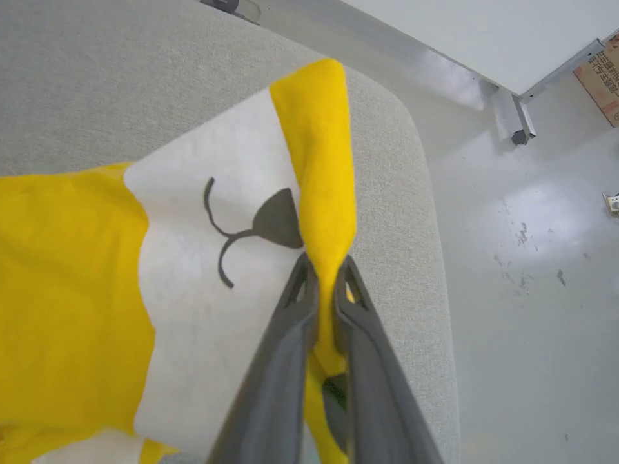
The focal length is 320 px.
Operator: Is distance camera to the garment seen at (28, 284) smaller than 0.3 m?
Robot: yep
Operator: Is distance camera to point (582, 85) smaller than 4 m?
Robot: yep
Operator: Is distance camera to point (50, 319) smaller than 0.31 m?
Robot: yep
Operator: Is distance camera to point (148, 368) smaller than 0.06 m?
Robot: nope
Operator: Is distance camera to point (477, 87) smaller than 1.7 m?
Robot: yep
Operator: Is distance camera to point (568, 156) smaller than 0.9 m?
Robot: nope
